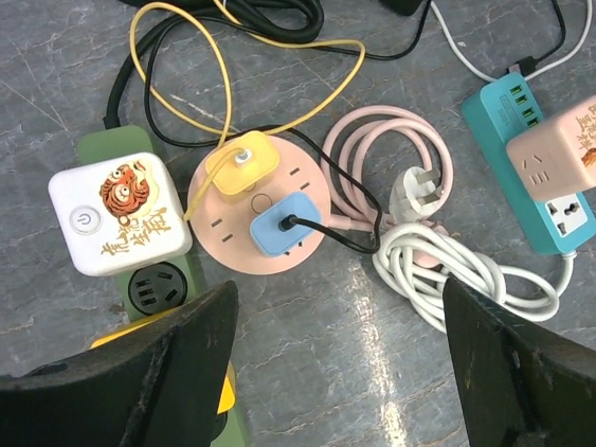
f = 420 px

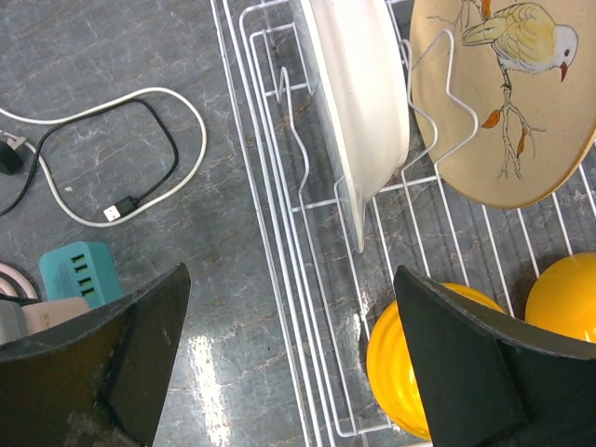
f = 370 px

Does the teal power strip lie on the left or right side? left
